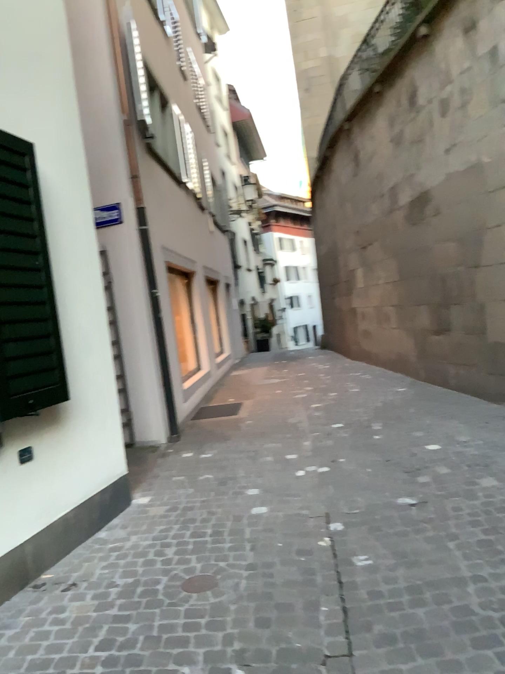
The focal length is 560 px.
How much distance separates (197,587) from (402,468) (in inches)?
75.8

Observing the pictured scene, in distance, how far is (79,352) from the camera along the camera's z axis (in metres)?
3.69

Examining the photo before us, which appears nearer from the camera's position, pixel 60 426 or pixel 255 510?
pixel 60 426

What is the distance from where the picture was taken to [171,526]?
11.7ft

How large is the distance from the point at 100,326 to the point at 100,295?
0.23m

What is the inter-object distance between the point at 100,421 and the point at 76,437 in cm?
32

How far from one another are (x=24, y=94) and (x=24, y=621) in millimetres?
2881

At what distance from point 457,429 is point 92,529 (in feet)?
10.0

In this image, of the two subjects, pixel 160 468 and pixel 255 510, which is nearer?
pixel 255 510

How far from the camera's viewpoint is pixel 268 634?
234 cm

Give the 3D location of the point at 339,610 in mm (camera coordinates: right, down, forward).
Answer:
(386, 1231, 2469)

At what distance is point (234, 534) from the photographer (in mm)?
3363

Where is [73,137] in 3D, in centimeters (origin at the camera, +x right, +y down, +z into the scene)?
(-124, -134, 392)

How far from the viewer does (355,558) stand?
291 cm

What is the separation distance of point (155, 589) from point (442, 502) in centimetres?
176

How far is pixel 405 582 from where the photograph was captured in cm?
262

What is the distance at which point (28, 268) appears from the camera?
3.08m

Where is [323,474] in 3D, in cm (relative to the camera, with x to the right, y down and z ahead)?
(55, 109, 427)

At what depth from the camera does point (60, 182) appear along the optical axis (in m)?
3.69

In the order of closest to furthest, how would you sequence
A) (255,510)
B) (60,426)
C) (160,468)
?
(60,426) < (255,510) < (160,468)

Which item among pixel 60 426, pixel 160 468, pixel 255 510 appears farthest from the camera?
pixel 160 468

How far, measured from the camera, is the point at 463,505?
10.9ft
